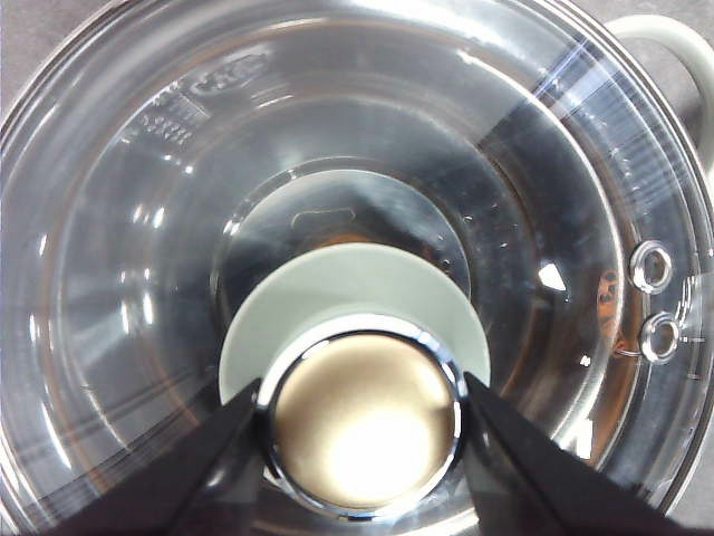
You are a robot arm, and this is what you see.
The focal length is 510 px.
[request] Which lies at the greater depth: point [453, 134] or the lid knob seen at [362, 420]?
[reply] point [453, 134]
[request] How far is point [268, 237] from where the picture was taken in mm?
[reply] 262 mm
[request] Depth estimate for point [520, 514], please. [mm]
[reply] 84 mm
